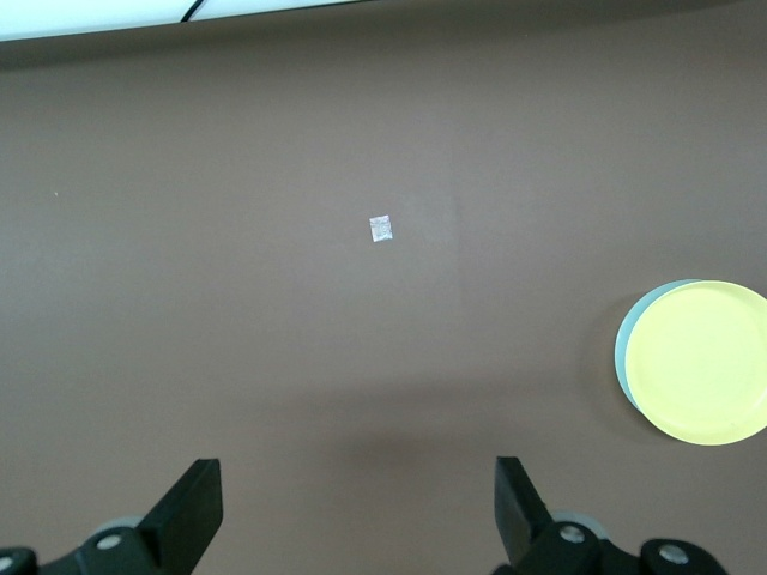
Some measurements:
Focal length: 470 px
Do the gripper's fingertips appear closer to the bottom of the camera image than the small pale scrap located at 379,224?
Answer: yes
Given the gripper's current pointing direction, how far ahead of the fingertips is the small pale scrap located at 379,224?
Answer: 16.2 in
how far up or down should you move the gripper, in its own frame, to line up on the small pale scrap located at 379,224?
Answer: 4.3 in up
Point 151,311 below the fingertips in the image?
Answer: no
